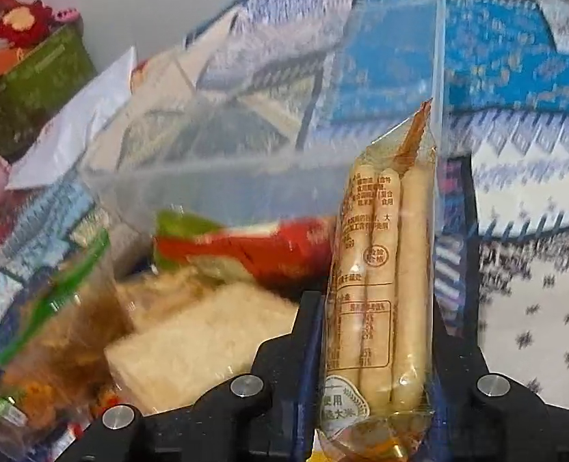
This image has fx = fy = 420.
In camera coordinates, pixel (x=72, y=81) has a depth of 1515 millimetres.
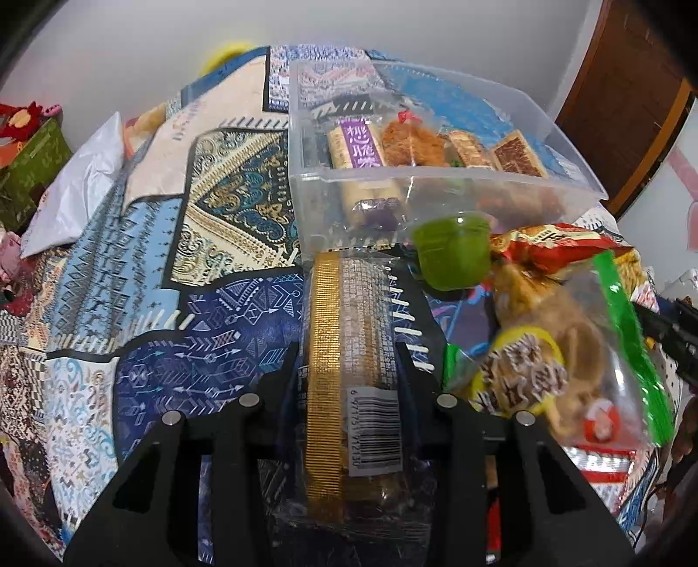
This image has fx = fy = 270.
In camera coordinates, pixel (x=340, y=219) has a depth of 140 millimetres.
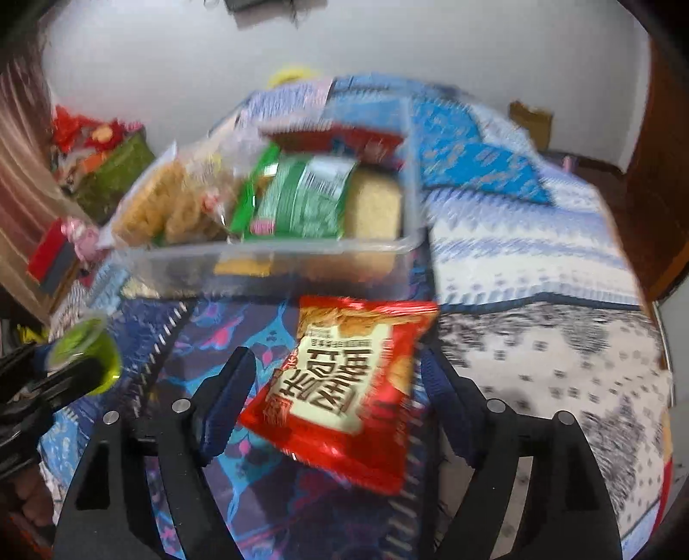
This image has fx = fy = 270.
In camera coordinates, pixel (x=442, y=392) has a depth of 86 millimetres.
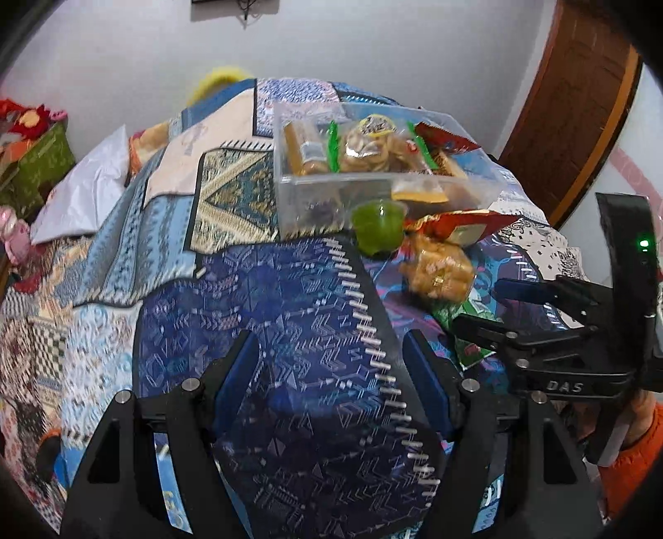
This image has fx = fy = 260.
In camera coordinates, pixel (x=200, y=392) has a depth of 69 millimetres.
